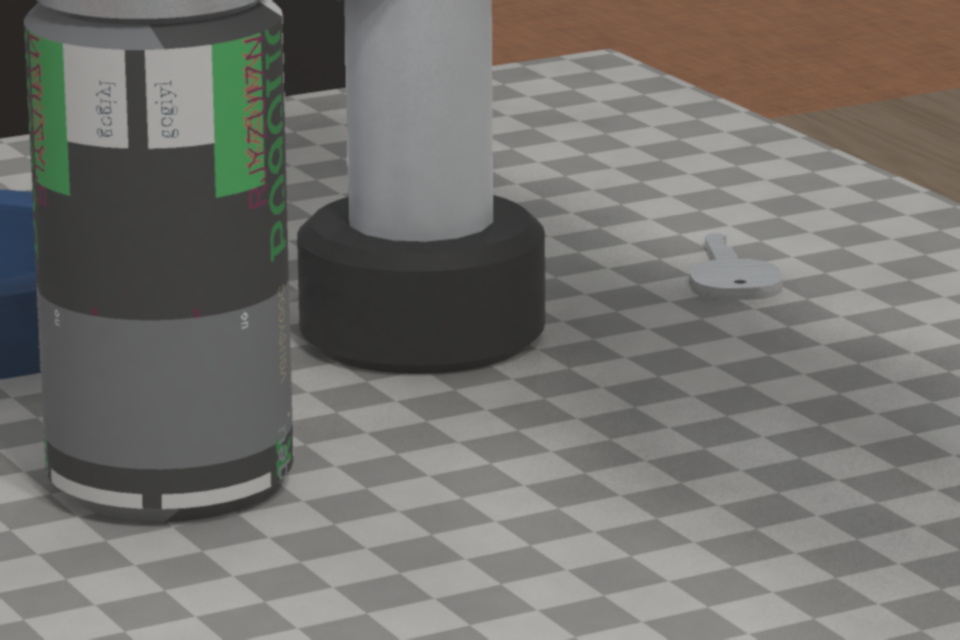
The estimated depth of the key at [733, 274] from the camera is 111.6 cm.
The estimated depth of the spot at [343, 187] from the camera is 121.5 cm.
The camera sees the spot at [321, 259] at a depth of 104.6 cm.
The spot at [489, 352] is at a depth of 104.7 cm.
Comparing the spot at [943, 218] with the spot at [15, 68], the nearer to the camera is the spot at [943, 218].
